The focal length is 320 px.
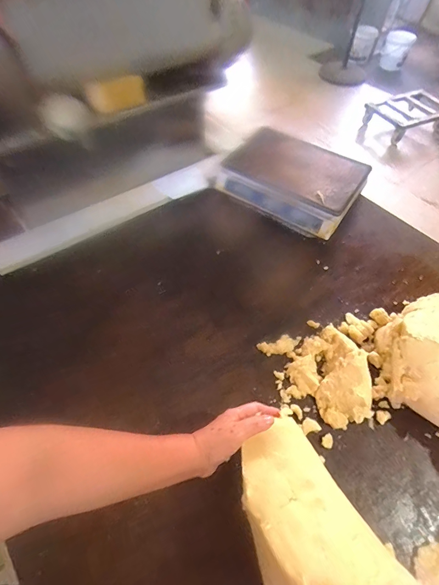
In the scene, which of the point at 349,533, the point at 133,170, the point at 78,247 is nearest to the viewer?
the point at 349,533

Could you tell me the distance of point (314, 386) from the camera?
616 mm

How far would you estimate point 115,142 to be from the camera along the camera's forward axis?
795 mm

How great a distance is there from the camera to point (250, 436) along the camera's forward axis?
1.434 feet

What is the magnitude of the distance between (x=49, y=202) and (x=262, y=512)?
37.58 inches

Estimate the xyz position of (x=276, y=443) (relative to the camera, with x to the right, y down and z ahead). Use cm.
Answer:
(7.9, 20.7, 44.7)

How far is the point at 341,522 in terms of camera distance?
38.5cm

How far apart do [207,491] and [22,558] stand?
265mm

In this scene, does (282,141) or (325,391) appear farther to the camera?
(282,141)

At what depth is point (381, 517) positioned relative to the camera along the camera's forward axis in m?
0.504

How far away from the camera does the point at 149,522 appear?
0.488 m

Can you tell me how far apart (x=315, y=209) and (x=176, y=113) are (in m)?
0.425

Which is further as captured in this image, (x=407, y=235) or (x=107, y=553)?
(x=407, y=235)

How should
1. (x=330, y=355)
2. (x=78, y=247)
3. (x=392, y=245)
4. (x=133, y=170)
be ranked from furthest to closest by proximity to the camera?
(x=133, y=170)
(x=392, y=245)
(x=78, y=247)
(x=330, y=355)

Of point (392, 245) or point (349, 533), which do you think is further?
point (392, 245)

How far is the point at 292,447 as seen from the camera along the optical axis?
17.77 inches

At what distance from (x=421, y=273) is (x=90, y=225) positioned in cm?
90.0

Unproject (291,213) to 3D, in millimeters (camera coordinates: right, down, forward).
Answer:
(182, -199, 819)

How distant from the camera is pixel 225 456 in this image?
430 mm

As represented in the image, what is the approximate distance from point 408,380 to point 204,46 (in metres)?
0.941

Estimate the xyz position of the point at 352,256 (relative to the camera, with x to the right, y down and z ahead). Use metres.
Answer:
(0.348, -0.095, 0.850)

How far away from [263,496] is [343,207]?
2.157ft

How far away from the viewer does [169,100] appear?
30.17 inches
